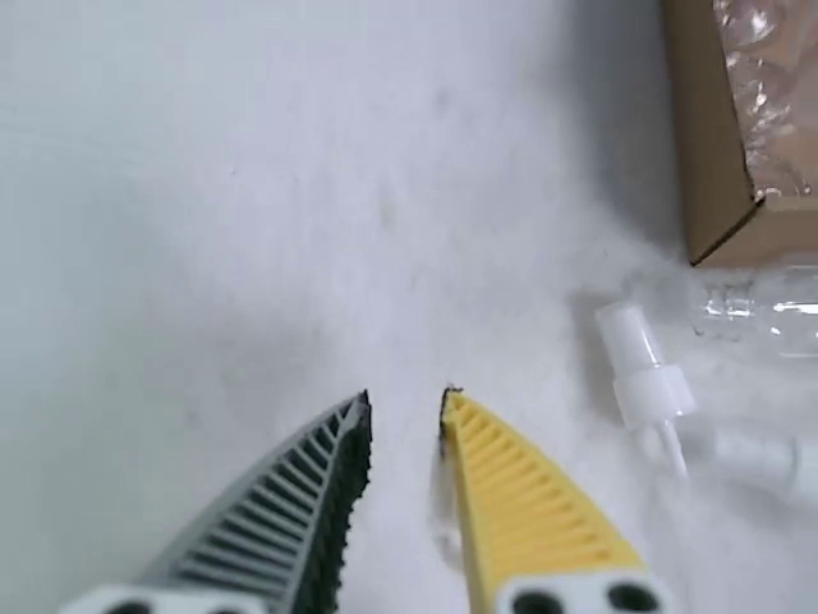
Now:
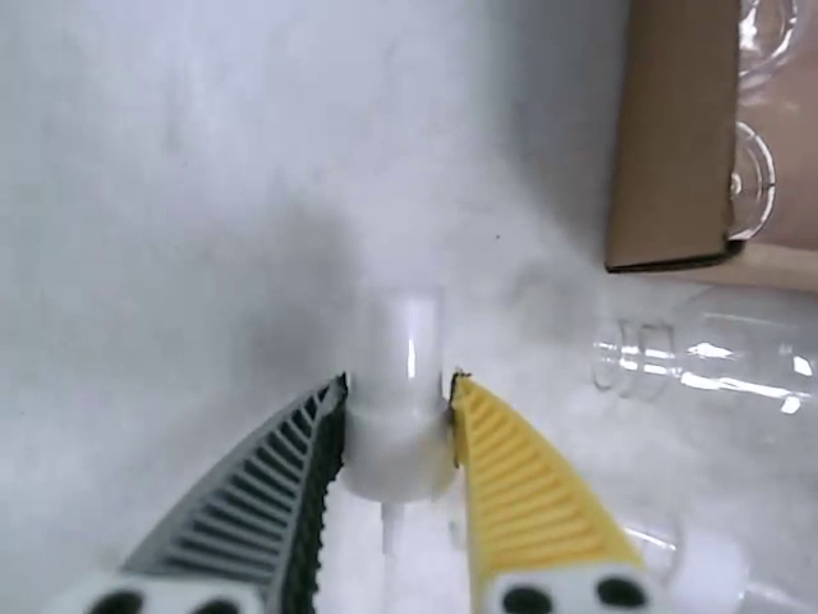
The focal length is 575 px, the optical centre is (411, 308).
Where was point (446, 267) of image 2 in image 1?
[572, 279]
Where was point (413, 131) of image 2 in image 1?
[536, 196]
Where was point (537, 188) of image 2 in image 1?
[628, 219]
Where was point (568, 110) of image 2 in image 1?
[641, 167]
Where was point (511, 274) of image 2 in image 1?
[620, 278]
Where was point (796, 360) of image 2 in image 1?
out of view
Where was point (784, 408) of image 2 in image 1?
out of view
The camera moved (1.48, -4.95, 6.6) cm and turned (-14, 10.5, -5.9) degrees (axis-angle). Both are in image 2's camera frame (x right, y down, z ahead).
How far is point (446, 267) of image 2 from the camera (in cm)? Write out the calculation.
Same point in image 1: (572, 279)
Lens distortion: small
Corrected for the turn = (572, 279) rotated by (14, -10.5, 5.9) degrees = (476, 149)
Disparity in y = 149 - 267 = -118 px
Pixels from centre = 149 - 308 = -159 px
Depth = (focal length * move down - pixels from centre * move ahead) / disparity = (575 * (-4.95) - (-159) * 6.6) / (-118) = (-2846.25 - (-1049.4)) / (-118) = -1796.85 / (-118) = 15.2 cm
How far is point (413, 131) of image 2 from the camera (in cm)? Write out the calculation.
Same point in image 1: (536, 196)
Lens distortion: small
Corrected for the turn = (536, 196) rotated by (14, -10.5, 5.9) degrees = (453, 54)
Disparity in y = 54 - 131 = -77 px
Pixels from centre = 54 - 308 = -254 px
Depth = (focal length * move down - pixels from centre * move ahead) / disparity = (575 * (-4.95) - (-254) * 6.6) / (-77) = (-2846.25 - (-1676.4)) / (-77) = -1169.85 / (-77) = 15.2 cm
